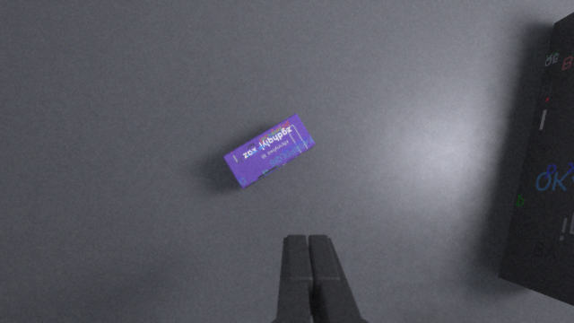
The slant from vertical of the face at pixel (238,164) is 90 deg.
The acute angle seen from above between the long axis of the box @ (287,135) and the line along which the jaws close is 32 deg.
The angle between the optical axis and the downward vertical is 7 deg.
